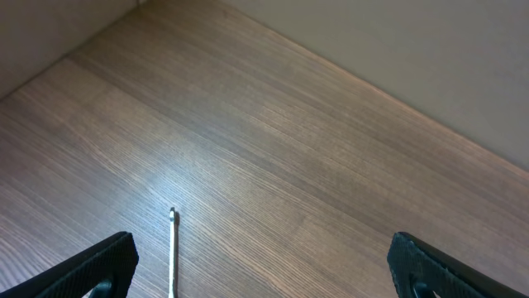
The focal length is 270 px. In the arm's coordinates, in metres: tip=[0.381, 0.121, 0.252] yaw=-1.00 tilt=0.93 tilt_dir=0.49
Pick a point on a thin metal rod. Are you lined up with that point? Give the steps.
Thin metal rod: at (173, 214)
Where the gripper would land if lowered vertically: (241, 274)
Error right in the picture ≈ -0.091 m
Error up in the picture ≈ 0.069 m
Picture right, in the arm's axes = (cos(yaw), sin(yaw)) = (cos(-1.00), sin(-1.00)) = (0.540, -0.841)
Picture up, in the arm's axes = (-sin(yaw), cos(yaw)) = (0.841, 0.540)
Move = error right × picture right + error up × picture up = -0.091 × (0.540, -0.841) + 0.069 × (0.841, 0.540) = (0.009, 0.114) m
New position = tip + move = (0.381, 0.121) + (0.009, 0.114) = (0.390, 0.235) m
Length of the move = √(0.009² + 0.114²) = 0.114 m
Lined up (within 0.02 m)? 0.114 ≥ 0.02, so no
